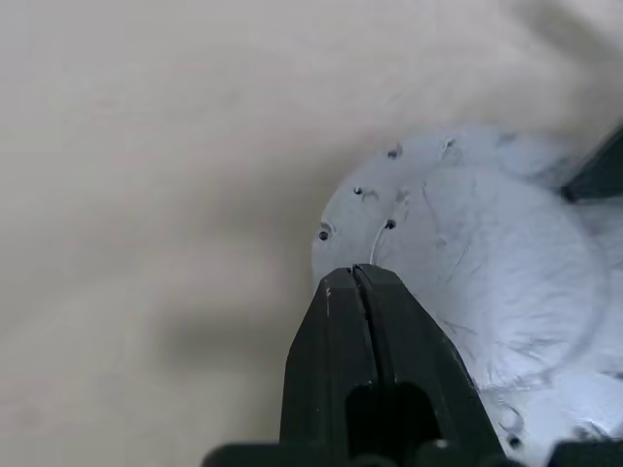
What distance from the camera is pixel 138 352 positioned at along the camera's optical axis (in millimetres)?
111

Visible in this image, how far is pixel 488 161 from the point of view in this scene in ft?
0.417

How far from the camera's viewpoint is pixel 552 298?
0.348ft

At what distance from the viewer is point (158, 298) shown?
0.117 m

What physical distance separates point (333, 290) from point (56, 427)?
0.086 meters

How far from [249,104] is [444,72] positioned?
91mm

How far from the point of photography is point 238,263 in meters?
0.126

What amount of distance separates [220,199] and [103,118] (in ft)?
0.169

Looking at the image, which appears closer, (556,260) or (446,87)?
(556,260)

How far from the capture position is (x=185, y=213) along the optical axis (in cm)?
12.8

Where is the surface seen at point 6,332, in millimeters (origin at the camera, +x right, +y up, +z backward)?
(-87, -27, -107)

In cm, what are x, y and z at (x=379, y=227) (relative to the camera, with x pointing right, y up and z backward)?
(2.0, 0.3, -11.6)

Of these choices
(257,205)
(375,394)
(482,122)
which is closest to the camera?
(375,394)

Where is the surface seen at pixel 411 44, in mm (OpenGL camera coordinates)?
(45, 89, -176)

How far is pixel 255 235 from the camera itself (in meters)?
0.130

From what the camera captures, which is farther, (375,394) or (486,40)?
(486,40)

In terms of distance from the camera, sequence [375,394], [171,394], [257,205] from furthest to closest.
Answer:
1. [257,205]
2. [171,394]
3. [375,394]

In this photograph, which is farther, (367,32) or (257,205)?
(367,32)

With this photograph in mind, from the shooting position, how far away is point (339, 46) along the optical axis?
0.550ft

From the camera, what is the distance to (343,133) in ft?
0.499

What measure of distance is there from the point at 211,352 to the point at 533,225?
105 mm

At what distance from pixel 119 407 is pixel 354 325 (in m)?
0.078

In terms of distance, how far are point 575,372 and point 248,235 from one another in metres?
0.102
